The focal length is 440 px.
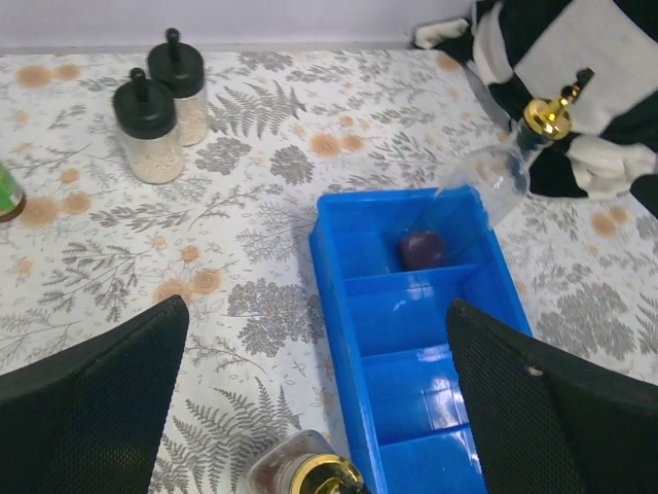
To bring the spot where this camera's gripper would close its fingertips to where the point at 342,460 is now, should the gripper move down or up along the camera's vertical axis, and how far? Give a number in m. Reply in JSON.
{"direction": "down", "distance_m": 0.079}

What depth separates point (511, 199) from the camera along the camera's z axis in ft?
1.291

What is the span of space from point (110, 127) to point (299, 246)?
284mm

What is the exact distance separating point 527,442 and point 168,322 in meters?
0.099

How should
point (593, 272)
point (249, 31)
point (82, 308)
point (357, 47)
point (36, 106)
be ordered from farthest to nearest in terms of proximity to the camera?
point (357, 47)
point (249, 31)
point (593, 272)
point (36, 106)
point (82, 308)

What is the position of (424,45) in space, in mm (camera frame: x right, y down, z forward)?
(162, -342, 753)

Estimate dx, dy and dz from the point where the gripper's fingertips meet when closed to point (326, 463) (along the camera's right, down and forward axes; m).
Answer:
(0.002, 0.079, 0.053)

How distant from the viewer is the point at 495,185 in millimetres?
387

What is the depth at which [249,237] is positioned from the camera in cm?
53.0

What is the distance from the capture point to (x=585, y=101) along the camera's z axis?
22.77 inches

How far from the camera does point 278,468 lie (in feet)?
0.833

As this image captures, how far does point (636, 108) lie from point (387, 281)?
405 millimetres

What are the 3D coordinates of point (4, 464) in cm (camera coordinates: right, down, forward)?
(-4.7, 3.2, 6.3)

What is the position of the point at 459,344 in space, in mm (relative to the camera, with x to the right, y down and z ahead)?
(41, 30, 137)

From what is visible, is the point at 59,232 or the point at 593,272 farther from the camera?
the point at 593,272

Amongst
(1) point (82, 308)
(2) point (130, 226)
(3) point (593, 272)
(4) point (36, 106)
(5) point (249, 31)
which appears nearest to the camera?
(1) point (82, 308)

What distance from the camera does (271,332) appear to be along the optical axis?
486 mm

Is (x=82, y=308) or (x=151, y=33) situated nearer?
(x=82, y=308)

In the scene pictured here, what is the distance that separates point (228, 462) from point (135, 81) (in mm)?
377

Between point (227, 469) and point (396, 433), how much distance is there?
175mm

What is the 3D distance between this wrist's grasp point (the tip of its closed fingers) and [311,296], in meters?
0.366

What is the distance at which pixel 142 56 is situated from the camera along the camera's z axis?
2.006 feet

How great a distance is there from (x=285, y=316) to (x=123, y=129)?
26.1 centimetres

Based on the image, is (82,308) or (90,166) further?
(90,166)

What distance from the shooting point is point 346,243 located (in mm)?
546

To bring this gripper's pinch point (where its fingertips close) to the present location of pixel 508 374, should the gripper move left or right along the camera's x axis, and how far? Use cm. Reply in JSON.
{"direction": "right", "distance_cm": 4.5}

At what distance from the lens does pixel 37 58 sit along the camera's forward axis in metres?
0.575
